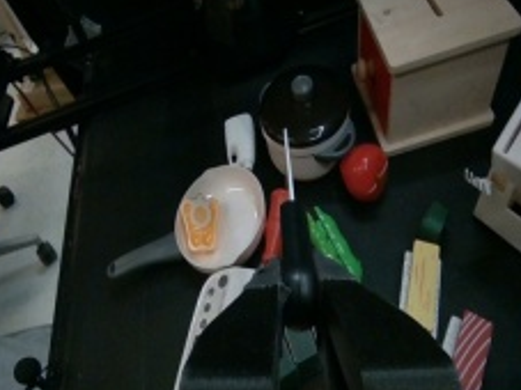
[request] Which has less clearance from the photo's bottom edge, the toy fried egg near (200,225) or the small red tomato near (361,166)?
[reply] The toy fried egg
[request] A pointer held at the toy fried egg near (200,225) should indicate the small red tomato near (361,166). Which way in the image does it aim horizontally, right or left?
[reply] Right
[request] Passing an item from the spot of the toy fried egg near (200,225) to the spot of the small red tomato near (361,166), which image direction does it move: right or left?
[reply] Right
